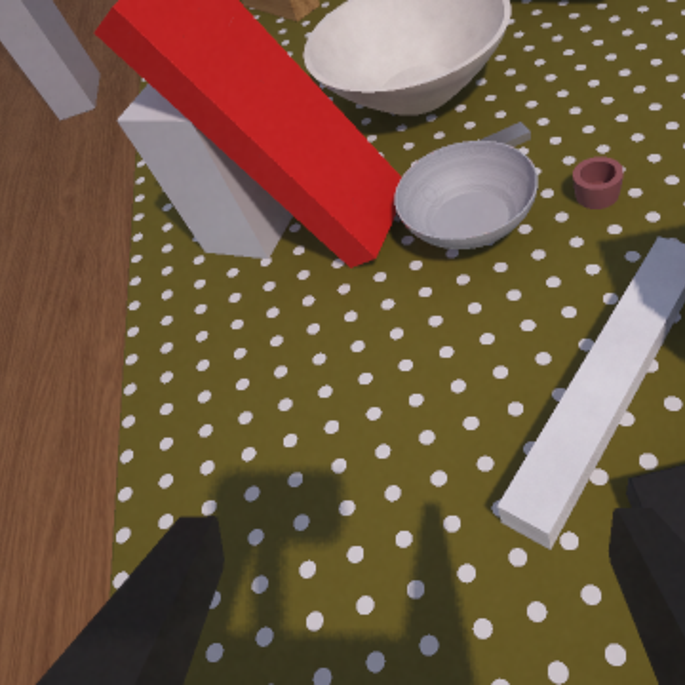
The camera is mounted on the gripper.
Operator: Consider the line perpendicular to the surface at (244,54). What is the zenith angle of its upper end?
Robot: 60°.
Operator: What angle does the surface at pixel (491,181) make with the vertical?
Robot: 48°.
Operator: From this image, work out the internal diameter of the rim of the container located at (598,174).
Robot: 2.3 cm.
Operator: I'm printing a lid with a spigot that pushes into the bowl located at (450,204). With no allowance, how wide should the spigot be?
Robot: 9.4 cm.
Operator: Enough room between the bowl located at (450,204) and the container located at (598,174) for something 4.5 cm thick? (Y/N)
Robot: N.
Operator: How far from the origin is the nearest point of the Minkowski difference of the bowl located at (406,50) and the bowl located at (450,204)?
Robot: 5.2 cm.
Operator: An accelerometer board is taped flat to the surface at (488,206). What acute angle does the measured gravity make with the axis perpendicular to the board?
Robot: 0°.
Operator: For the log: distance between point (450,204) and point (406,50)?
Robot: 20.7 cm.
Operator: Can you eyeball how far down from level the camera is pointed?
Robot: 50°.
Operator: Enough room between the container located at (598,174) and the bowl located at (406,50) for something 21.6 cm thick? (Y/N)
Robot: N.
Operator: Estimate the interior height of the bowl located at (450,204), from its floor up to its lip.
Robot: 2.9 cm.
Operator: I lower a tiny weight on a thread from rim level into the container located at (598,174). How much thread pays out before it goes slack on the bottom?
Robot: 1.7 cm.
